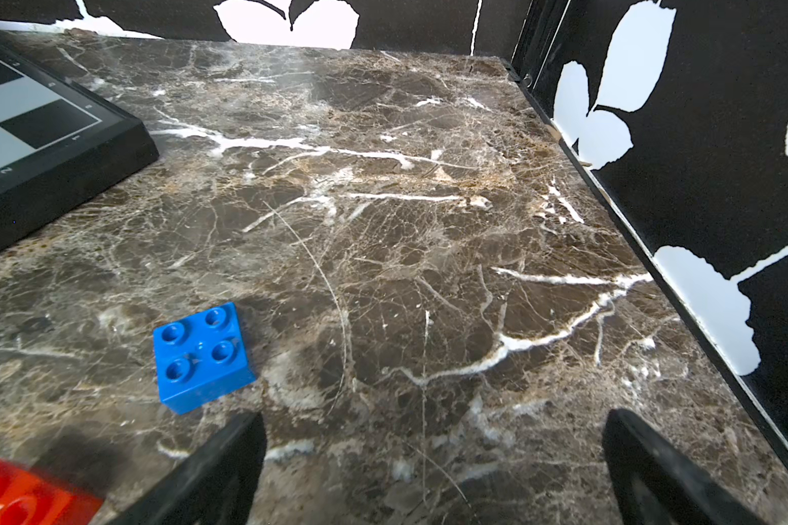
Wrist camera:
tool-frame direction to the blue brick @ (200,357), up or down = down
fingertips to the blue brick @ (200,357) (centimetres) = 11
